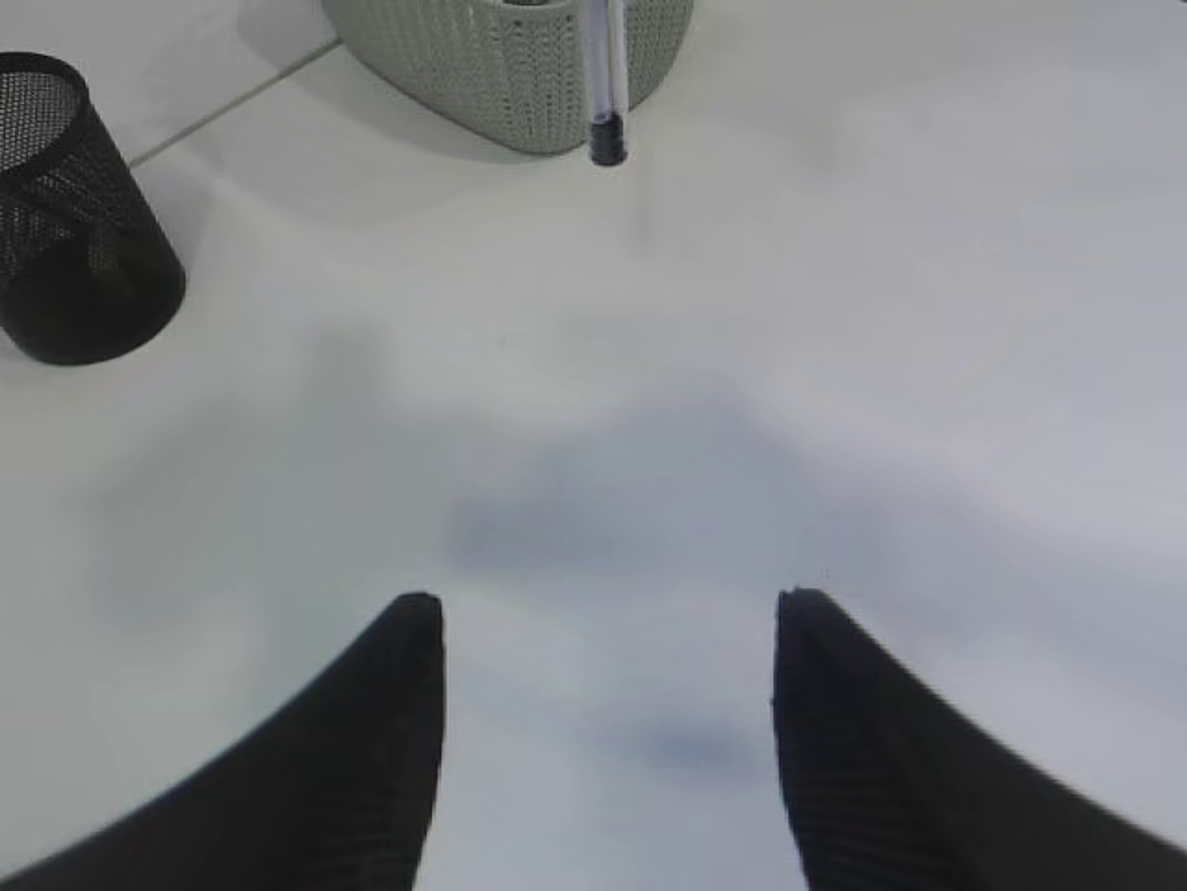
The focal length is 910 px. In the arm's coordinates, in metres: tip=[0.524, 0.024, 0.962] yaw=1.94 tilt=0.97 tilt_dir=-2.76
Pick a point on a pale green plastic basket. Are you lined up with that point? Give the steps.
Pale green plastic basket: at (492, 65)
Spot straight below the gripper: (605, 881)
Error right in the picture ≈ -0.056 m
Error up in the picture ≈ 0.343 m
Picture right, in the arm's axes = (cos(yaw), sin(yaw)) = (cos(1.94), sin(1.94)) = (-0.361, 0.933)
Picture up, in the arm's axes = (-sin(yaw), cos(yaw)) = (-0.933, -0.361)
Move = error right * picture right + error up * picture up = -0.056 * (-0.361, 0.933) + 0.343 * (-0.933, -0.361) = (-0.300, -0.176) m
New position = tip + move = (0.524, 0.024) + (-0.300, -0.176) = (0.224, -0.152) m
Length of the move = sqrt((-0.300)^2 + (-0.176)^2) = 0.348 m
Lined up (within 0.02 m)? 0.348 >= 0.02, so no
